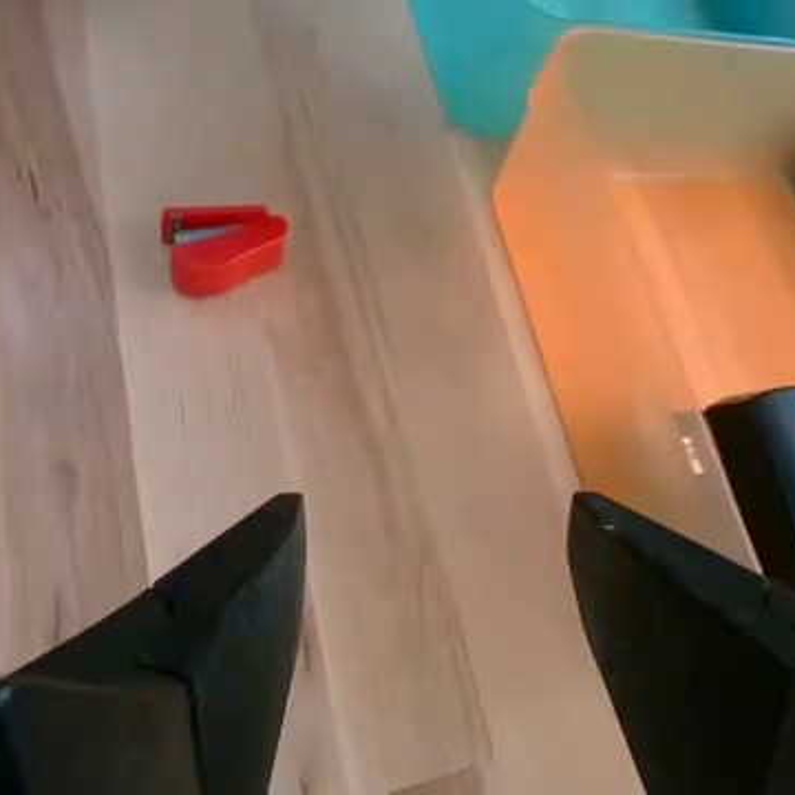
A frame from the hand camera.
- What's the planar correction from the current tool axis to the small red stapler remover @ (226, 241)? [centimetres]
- Left by 5.7cm; up by 2.3cm.
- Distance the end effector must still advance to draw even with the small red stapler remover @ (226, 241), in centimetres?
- 13.1cm.
